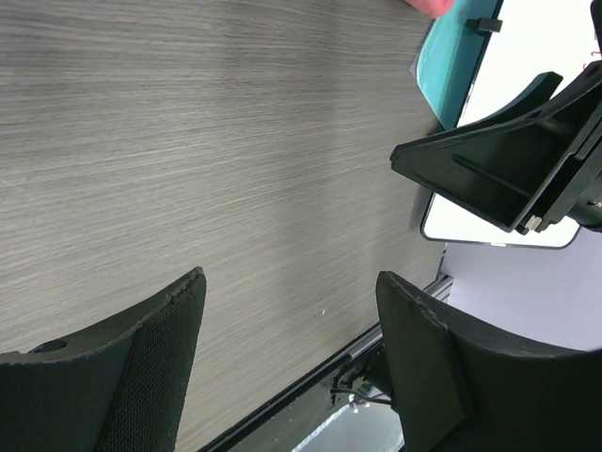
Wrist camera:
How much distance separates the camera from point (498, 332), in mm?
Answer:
Maybe 81 millimetres.
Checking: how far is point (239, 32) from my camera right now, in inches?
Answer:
About 10.1 inches from the camera.
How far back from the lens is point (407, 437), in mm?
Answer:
The camera is 107 millimetres from point (407, 437).
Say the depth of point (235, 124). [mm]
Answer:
Somewhere near 282 millimetres.
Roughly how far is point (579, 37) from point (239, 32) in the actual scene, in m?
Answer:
About 0.467 metres, straight-line.
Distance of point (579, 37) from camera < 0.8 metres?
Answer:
yes
